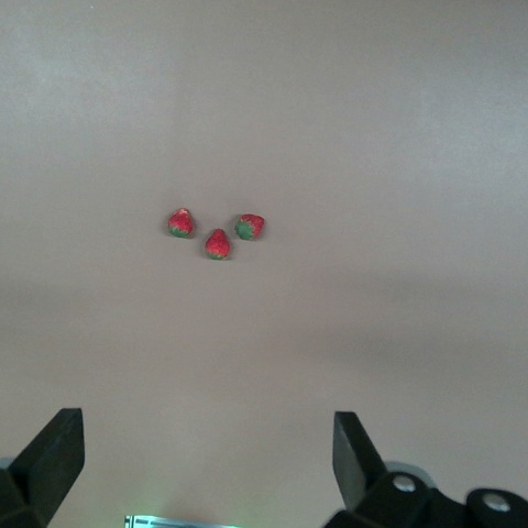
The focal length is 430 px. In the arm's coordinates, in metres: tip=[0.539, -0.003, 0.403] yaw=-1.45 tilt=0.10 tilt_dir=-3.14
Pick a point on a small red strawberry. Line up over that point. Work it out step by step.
Small red strawberry: pixel (217, 244)
Going straight down, the gripper lands at: (232, 244)
Gap right in the image ≈ -0.019 m
Gap up in the image ≈ 0.003 m
Image right, in the arm's axes = (cos(yaw), sin(yaw)) = (cos(-1.45), sin(-1.45)) = (0.121, -0.993)
Image up, in the arm's axes = (-sin(yaw), cos(yaw)) = (0.993, 0.121)
Move = gap right × image right + gap up × image up = -0.019 × (0.121, -0.993) + 0.003 × (0.993, 0.121) = (0.001, 0.019) m
New position = tip + move = (0.539, -0.003) + (0.001, 0.019) = (0.540, 0.016) m
Length of the move = √(0.001² + 0.019²) = 0.019 m
Already lined up (within 0.02 m)? 0.019 < 0.02, so yes
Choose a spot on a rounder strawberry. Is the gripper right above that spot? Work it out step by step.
Rounder strawberry: pixel (249, 226)
Going straight down, the gripper lands at: (232, 244)
Gap right in the image ≈ 0.021 m
Gap up in the image ≈ 0.028 m
Image right, in the arm's axes = (cos(yaw), sin(yaw)) = (cos(-1.45), sin(-1.45)) = (0.121, -0.993)
Image up, in the arm's axes = (-sin(yaw), cos(yaw)) = (0.993, 0.121)
Move = gap right × image right + gap up × image up = 0.021 × (0.121, -0.993) + 0.028 × (0.993, 0.121) = (0.030, -0.017) m
New position = tip + move = (0.539, -0.003) + (0.030, -0.017) = (0.569, -0.020) m
Length of the move = √(0.030² + (-0.017)²) = 0.034 m
Lined up (within 0.02 m)? 0.034 ≥ 0.02, so no
